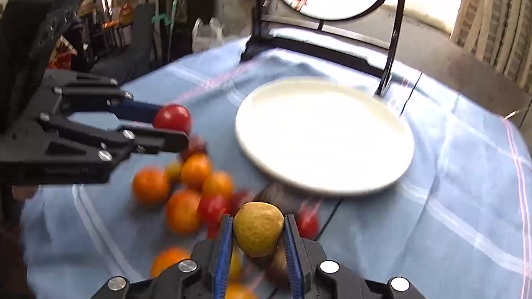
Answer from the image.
(1) With pixel rows counted downward from the top edge, which has the smaller row number, the red fruit located at x=173, y=116 or the small dull-yellow round fruit located at x=258, y=222?
Solution: The red fruit.
(2) If this photo were flipped left to right, would the red fruit located at x=173, y=116 appear to the right or left of the small dull-yellow round fruit located at x=258, y=222?
Solution: Right.
(3) With two side-by-side cameras at this spot, which would have the smaller pixel offset between views: the small dull-yellow round fruit located at x=258, y=222 or the red fruit located at x=173, y=116?
Solution: The red fruit.
(4) If the photo were read like a map with north at the top, which of the small dull-yellow round fruit located at x=258, y=222 or the red fruit located at x=173, y=116 would be further south?
Solution: The small dull-yellow round fruit.
(5) To line the small dull-yellow round fruit located at x=258, y=222 up horizontally with the red fruit located at x=173, y=116 in the image, which way should it not slide, left or right?
Solution: Right.
(6) If the small dull-yellow round fruit located at x=258, y=222 were moved to exactly where the red fruit located at x=173, y=116 is, would it look smaller in the photo?
Solution: Yes.
